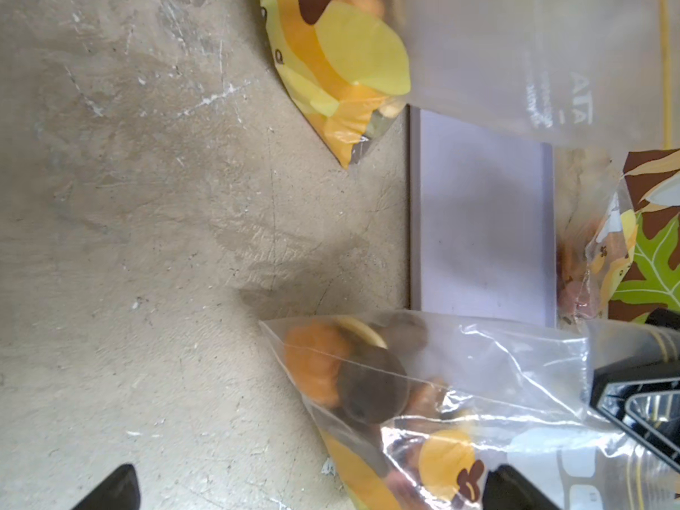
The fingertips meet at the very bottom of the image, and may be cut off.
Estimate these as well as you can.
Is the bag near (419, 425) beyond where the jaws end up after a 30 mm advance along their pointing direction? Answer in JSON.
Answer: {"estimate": true}
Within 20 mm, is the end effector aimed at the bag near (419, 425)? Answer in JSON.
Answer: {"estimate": false}
